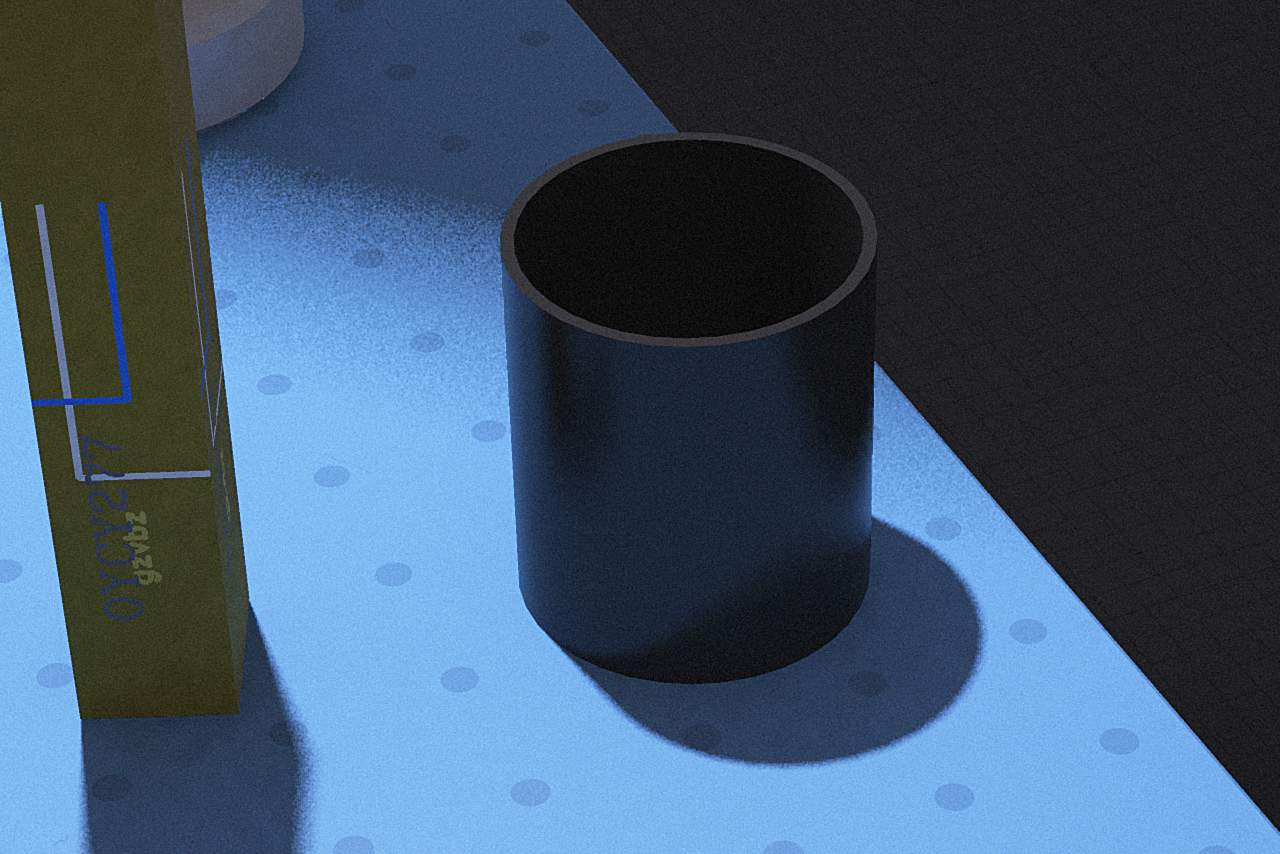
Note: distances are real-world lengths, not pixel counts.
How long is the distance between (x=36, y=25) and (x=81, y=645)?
0.521 ft

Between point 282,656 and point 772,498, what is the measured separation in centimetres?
12.3

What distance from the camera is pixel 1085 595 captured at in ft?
6.84

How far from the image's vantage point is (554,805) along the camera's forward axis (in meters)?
0.79

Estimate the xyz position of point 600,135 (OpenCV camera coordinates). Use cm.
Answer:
(-1.1, -8.0, 100.5)

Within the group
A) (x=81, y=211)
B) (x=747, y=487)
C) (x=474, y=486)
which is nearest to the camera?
(x=81, y=211)

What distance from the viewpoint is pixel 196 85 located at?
3.266 feet

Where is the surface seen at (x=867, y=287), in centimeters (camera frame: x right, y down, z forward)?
(4.9, -3.0, 78.9)

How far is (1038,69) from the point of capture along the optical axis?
99.66 inches

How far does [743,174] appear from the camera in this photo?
2.731 feet

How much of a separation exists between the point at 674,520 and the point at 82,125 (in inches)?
6.29

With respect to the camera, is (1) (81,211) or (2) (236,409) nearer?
(1) (81,211)

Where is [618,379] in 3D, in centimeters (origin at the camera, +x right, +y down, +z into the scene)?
(-0.5, -1.0, 77.5)

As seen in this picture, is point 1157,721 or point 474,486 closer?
point 1157,721

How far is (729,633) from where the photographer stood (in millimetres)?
816

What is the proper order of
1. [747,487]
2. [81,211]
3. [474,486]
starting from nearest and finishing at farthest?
[81,211]
[747,487]
[474,486]

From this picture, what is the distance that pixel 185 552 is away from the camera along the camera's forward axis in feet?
2.59

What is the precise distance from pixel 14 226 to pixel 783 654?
203 mm

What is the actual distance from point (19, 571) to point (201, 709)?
7.1 cm

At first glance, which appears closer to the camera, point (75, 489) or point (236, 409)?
point (75, 489)

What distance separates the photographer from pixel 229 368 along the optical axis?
3.028 feet

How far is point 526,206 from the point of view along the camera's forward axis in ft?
2.66

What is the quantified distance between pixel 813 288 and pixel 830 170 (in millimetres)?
33
